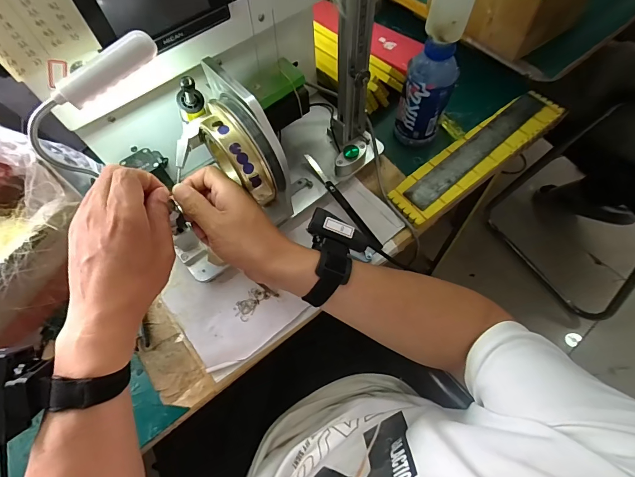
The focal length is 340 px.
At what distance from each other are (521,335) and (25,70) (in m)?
0.514

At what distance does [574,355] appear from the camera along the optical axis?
109.8 centimetres

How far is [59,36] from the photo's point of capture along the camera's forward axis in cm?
28.8

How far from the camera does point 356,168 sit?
0.518m

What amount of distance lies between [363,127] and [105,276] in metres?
0.416

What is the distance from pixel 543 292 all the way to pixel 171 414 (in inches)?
43.17

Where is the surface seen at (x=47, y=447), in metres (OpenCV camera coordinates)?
(-0.213, 0.164, 0.268)

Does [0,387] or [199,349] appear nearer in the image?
[0,387]

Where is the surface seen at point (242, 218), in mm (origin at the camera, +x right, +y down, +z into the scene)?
(-75, -20, 339)

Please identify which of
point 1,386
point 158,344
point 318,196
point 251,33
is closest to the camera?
point 1,386

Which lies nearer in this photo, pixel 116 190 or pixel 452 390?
pixel 116 190

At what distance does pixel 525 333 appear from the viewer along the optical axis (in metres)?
0.339

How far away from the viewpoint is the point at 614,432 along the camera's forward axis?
0.222 metres

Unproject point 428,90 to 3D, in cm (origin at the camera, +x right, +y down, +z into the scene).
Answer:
(15.2, -20.3, 46.5)

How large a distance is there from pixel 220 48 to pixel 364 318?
1.142 ft

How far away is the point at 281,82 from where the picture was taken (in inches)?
17.61

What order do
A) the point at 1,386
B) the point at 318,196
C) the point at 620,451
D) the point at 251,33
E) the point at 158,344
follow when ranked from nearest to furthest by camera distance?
the point at 620,451, the point at 1,386, the point at 251,33, the point at 158,344, the point at 318,196

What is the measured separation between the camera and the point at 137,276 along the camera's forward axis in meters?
0.296

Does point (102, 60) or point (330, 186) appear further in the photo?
point (330, 186)

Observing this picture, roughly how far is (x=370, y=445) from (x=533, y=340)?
0.207 m

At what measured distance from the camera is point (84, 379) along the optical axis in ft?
0.884

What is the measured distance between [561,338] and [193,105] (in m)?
1.239

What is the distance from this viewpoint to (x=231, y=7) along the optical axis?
0.365m
